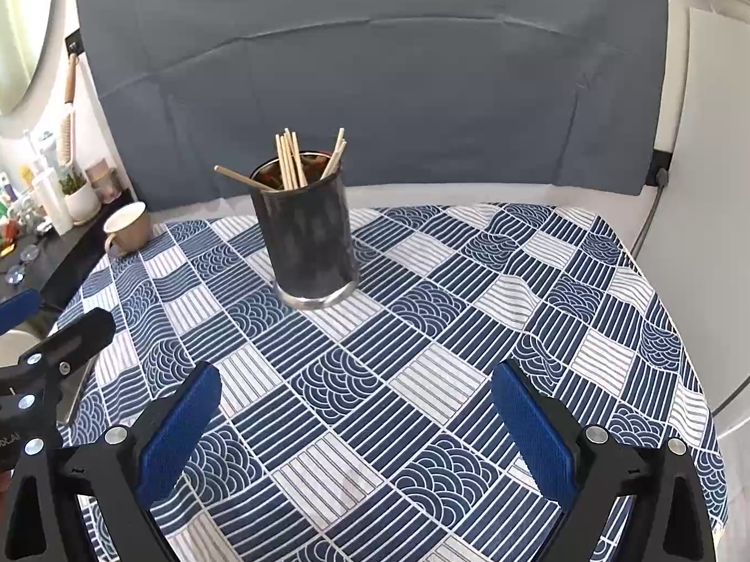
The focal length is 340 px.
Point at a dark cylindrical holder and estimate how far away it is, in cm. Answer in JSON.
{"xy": [305, 223], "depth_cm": 34.3}
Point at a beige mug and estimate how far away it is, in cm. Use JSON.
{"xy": [128, 228], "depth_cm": 52.1}
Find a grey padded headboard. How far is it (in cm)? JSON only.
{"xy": [472, 42], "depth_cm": 41.9}
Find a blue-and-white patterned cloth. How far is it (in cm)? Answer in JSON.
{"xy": [357, 467], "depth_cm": 26.3}
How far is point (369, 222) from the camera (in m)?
0.546
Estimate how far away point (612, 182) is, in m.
0.534
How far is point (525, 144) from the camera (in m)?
0.525
